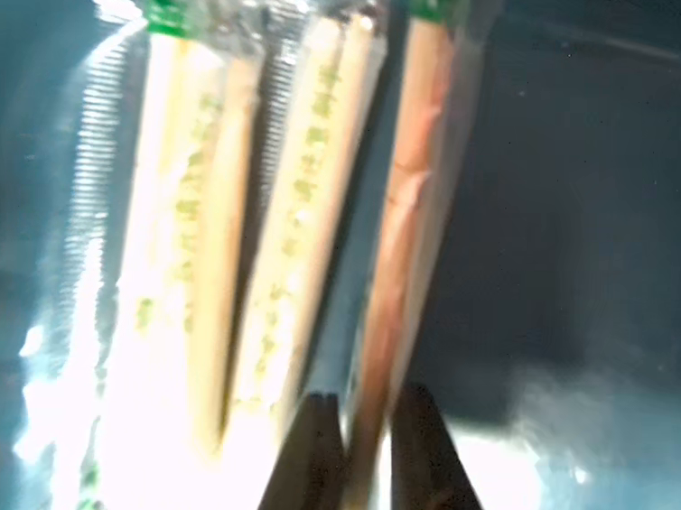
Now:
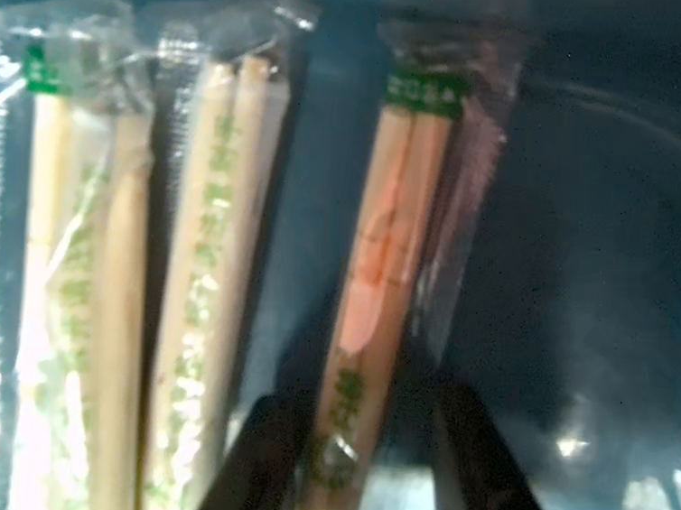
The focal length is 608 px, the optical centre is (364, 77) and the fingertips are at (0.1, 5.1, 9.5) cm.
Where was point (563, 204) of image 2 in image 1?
[627, 156]
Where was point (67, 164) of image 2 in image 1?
[185, 96]
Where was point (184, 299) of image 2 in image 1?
[282, 230]
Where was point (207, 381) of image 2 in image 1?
[296, 309]
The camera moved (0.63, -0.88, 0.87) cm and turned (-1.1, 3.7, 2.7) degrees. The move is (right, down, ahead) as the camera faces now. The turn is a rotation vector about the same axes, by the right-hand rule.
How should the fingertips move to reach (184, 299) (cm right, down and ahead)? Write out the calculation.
Match in image 1: (282, 230)
Lens distortion: small
Corrected for the turn = (282, 230) rotated by (1.1, -3.7, -2.7) degrees = (249, 224)
Parallax in y = 224 - 299 = -75 px
Pixels from centre = 224 - 77 = 147 px
Depth = (focal length * move down - pixels from centre * move ahead) / parallax = (608 * (-0.88) - 147 * 0.87) / (-75) = (-535.04 - 127.89) / (-75) = -662.93 / (-75) = 8.8 cm
Right of the camera ≈ -2.6 cm
Down from the camera ≈ 3.0 cm
Offset = (right, down, depth) - fingertips = (-2.6, 3.0, 8.8) - (0.1, 5.1, 9.5) = (-2.7, -2.1, -0.7) cm
Would the fingertips close on that exact spot? no
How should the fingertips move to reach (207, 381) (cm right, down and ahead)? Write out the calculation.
Match in image 1: (296, 309)
Lens distortion: small
Corrected for the turn = (296, 309) rotated by (1.1, -3.7, -2.7) degrees = (267, 302)
Parallax in y = 302 - 381 = -79 px
Pixels from centre = 302 - 77 = 225 px
Depth = (focal length * move down - pixels from centre * move ahead) / parallax = (608 * (-0.88) - 225 * 0.87) / (-79) = (-535.04 - 195.75) / (-79) = -730.79 / (-79) = 9.3 cm
Right of the camera ≈ -2.4 cm
Down from the camera ≈ 4.3 cm
Offset = (right, down, depth) - fingertips = (-2.4, 4.3, 9.3) - (0.1, 5.1, 9.5) = (-2.5, -0.8, -0.2) cm
Would the fingertips close on that exact spot? maybe
